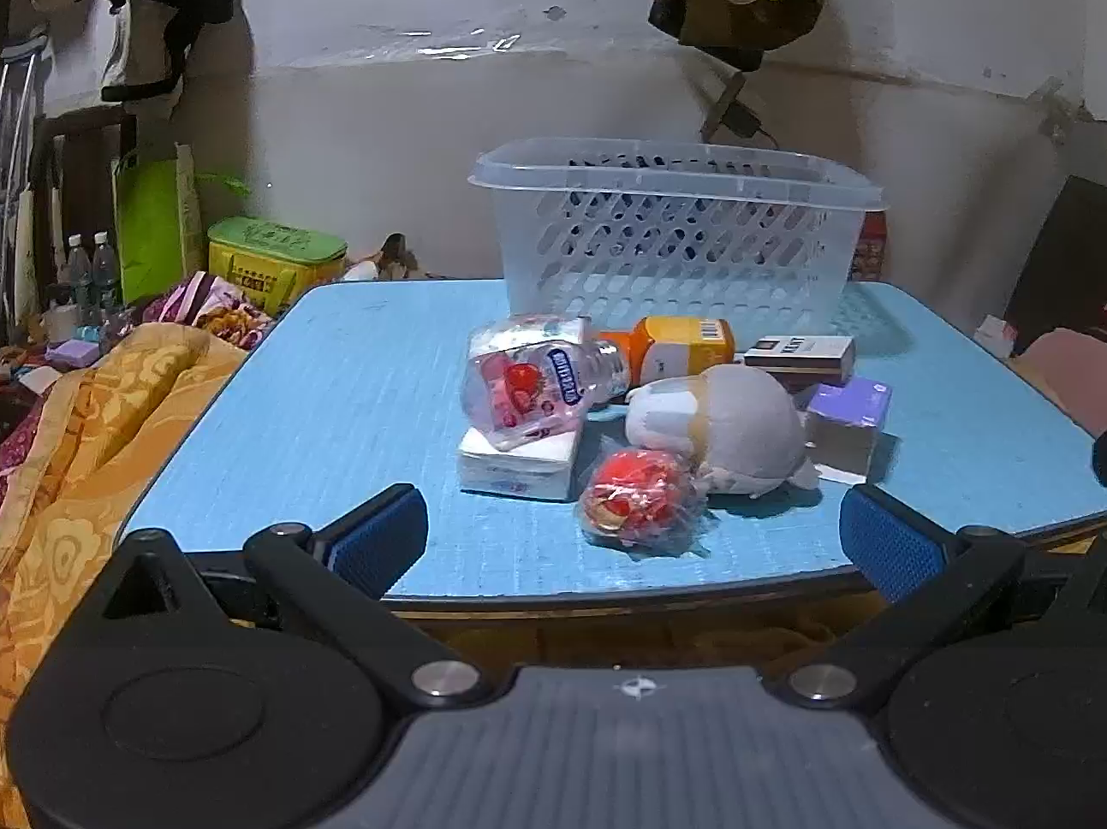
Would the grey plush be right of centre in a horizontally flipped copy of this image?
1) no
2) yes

1)

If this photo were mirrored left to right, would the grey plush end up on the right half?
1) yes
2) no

2)

